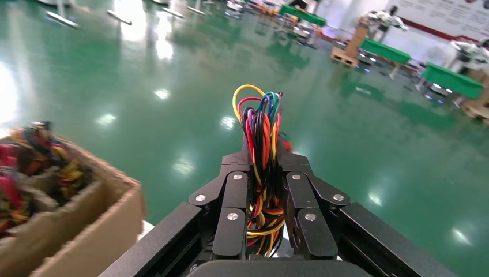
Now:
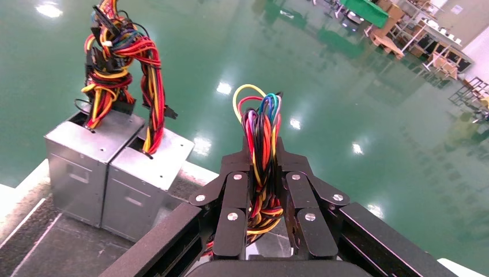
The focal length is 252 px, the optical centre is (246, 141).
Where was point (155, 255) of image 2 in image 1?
on the gripper
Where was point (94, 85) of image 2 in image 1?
hidden
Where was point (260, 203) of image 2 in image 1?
moved
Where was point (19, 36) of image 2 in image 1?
[150, 115]
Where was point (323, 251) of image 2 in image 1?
on the gripper
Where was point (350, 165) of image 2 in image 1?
[449, 253]
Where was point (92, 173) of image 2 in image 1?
hidden
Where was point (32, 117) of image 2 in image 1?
[150, 175]
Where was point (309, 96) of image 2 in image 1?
[391, 170]
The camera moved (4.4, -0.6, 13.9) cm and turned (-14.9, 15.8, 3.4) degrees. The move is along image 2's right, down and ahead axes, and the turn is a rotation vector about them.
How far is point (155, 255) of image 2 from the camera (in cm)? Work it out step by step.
Same point in image 1: it moves with the camera, so can't triangulate
Depth ~ 7.4 cm
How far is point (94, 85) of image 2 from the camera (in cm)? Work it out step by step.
Same point in image 1: hidden, so can't triangulate
Depth ~ 25.4 cm
